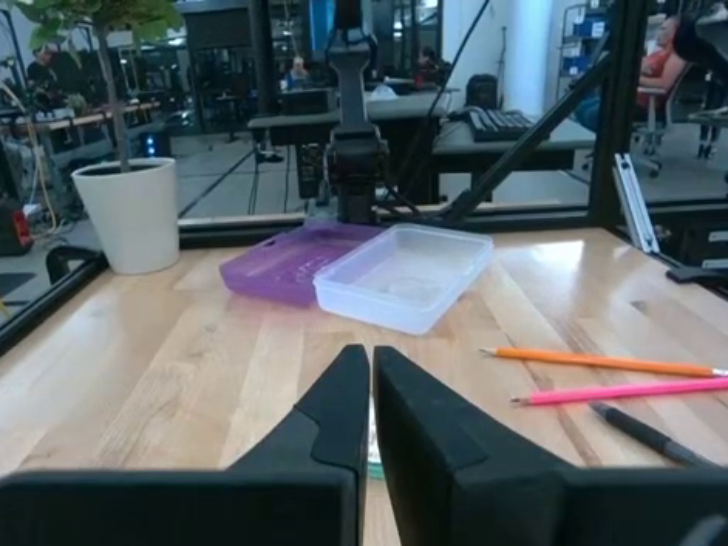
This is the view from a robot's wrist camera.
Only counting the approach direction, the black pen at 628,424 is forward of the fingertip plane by 18.4 cm.
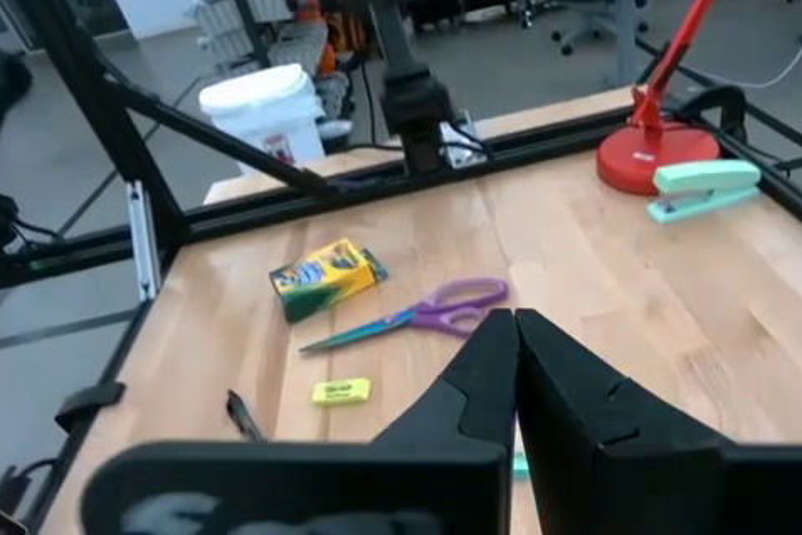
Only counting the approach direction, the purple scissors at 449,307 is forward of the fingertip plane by 38.3 cm.
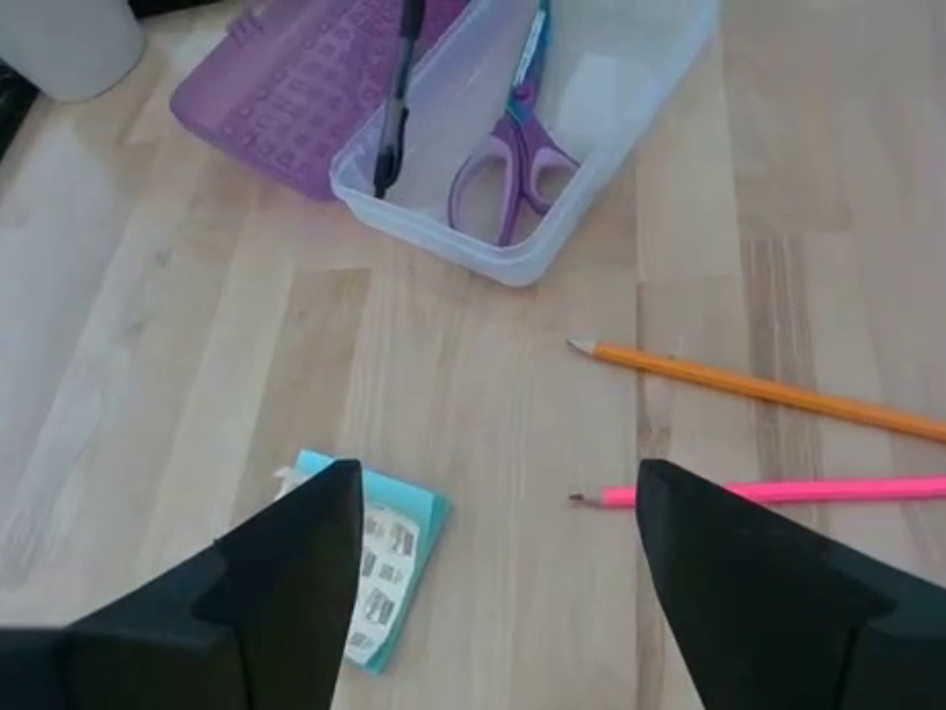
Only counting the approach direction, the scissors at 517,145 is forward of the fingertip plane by 28.8 cm.
